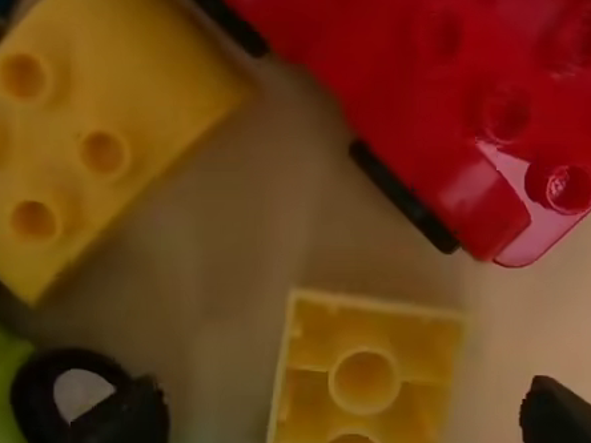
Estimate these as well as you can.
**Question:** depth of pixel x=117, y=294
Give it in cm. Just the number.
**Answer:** 11.6

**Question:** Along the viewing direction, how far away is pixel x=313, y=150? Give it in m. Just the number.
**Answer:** 0.107

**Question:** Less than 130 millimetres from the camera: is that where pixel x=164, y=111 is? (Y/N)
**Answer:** Y

